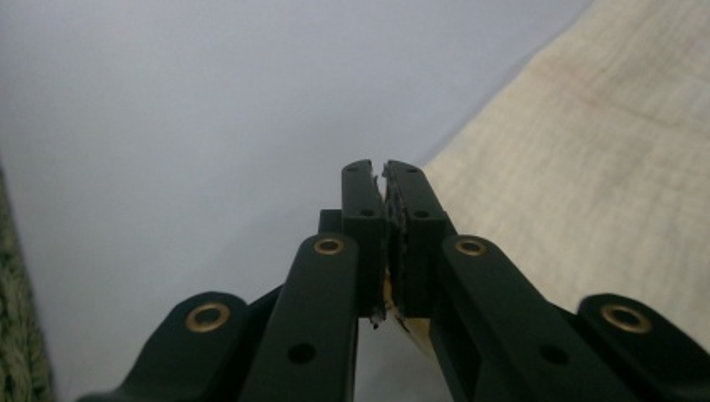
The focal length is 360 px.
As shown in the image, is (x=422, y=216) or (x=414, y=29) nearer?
(x=422, y=216)

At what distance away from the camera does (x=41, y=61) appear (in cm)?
19.7

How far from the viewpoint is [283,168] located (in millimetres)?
161

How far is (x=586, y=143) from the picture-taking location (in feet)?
0.537

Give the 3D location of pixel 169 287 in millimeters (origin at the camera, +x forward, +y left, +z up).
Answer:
(135, 69, -32)

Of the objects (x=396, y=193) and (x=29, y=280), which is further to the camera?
(x=29, y=280)

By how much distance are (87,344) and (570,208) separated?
0.619 ft

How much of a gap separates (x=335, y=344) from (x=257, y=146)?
0.422 ft

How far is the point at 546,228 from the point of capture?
144 mm

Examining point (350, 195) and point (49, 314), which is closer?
point (350, 195)

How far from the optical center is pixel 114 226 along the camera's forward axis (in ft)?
0.484

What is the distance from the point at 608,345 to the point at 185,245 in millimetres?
138

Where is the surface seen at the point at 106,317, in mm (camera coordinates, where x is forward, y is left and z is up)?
(130, 90, -42)

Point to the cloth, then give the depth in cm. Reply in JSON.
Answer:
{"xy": [588, 168], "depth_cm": 15.8}

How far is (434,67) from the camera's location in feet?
0.620

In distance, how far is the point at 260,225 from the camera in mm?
147

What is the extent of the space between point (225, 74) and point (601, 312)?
0.620 feet

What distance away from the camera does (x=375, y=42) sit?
0.652 feet
